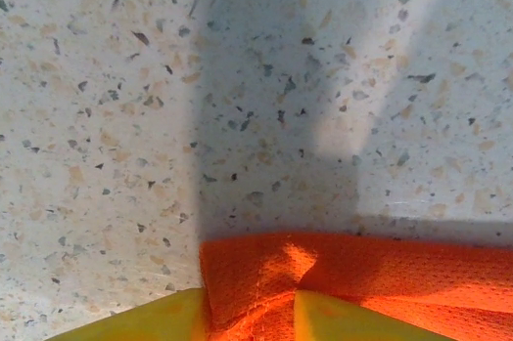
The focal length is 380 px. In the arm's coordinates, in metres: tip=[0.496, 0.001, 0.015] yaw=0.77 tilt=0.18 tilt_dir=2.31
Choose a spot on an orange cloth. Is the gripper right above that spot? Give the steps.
Orange cloth: pixel (488, 298)
Where the gripper would land: (250, 310)
Offset right in the picture ≈ 0.053 m
Offset up in the picture ≈ 0.007 m
Picture right, in the arm's axes = (cos(yaw), sin(yaw)) = (cos(0.77), sin(0.77)) = (0.718, 0.696)
Picture up, in the arm's axes = (-sin(yaw), cos(yaw)) = (-0.696, 0.718)
Move = offset right × picture right + offset up × picture up = 0.053 × (0.718, 0.696) + 0.007 × (-0.696, 0.718) = (0.033, 0.042) m
Target = tip + move = (0.496, 0.001) + (0.033, 0.042) = (0.529, 0.043) m
Length of the move = √(0.033² + 0.042²) = 0.053 m
Lined up (within 0.02 m)? 0.053 ≥ 0.02, so no
